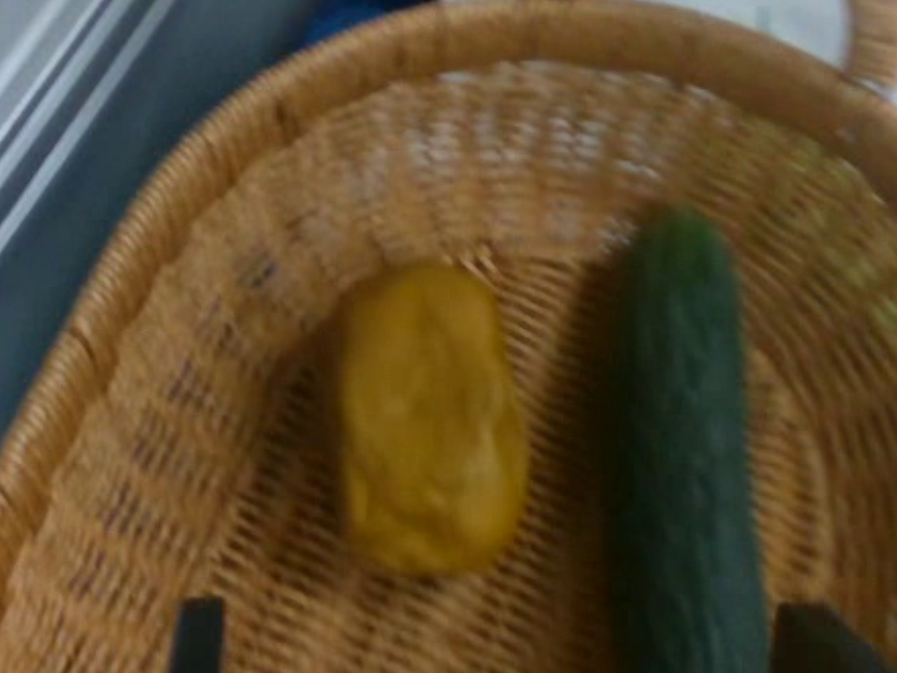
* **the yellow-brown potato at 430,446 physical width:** 2.1 inches
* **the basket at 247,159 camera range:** 14.2 inches
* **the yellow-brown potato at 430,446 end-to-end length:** 3.5 inches
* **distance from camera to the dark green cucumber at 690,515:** 13.0 inches
